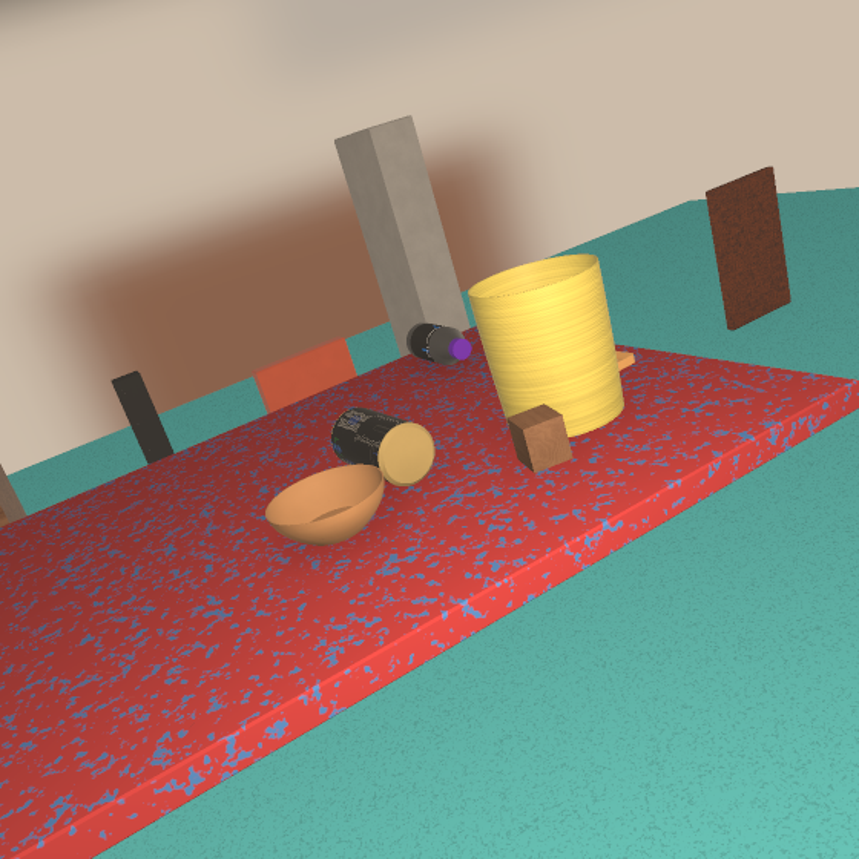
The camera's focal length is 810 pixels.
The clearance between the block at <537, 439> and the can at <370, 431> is 8.2 centimeters.
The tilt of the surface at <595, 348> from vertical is 2°.
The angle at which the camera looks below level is 20°.
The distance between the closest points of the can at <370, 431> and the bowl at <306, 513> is 0.7 centimeters.
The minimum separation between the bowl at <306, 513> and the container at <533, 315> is 15.9 centimeters.
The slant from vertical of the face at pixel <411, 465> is 0°.
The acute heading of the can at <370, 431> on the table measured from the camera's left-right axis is 58°.
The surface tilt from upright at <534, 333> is 1°.
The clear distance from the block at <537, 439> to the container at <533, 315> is 1.1 centimeters.
